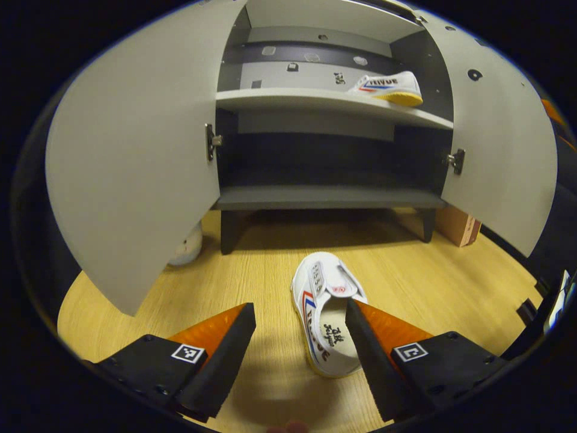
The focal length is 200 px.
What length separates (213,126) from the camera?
0.25 m

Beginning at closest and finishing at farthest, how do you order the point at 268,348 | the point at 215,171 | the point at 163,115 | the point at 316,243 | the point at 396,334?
the point at 396,334
the point at 163,115
the point at 268,348
the point at 215,171
the point at 316,243

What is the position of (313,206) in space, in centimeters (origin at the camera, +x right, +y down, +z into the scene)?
(4.1, -1.9, 31.4)

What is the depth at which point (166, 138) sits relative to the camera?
0.15 m

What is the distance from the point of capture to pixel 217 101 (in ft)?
0.82

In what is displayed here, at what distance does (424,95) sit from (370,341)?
566 mm

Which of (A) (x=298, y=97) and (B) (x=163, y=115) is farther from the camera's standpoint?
(A) (x=298, y=97)

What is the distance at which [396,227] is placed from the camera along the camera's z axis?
1.498ft

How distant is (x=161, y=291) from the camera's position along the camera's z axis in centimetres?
25.8

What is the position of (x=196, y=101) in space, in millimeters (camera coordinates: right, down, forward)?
(-118, -163, 180)

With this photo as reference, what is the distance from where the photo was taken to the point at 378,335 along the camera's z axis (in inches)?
3.30

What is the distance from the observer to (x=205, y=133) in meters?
0.23

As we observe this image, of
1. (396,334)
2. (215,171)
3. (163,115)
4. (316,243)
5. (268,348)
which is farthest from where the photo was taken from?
(316,243)

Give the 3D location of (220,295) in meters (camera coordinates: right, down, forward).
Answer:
(-0.109, 0.141, 0.269)

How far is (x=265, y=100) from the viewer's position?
0.28 meters

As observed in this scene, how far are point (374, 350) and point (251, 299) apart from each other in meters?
0.23

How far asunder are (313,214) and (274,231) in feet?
0.44

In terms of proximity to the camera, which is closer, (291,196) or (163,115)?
(163,115)

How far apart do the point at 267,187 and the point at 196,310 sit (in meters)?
0.28

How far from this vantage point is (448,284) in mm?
254

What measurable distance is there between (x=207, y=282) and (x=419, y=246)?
0.46 m

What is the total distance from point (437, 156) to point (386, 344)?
45.4cm

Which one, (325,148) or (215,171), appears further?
(325,148)
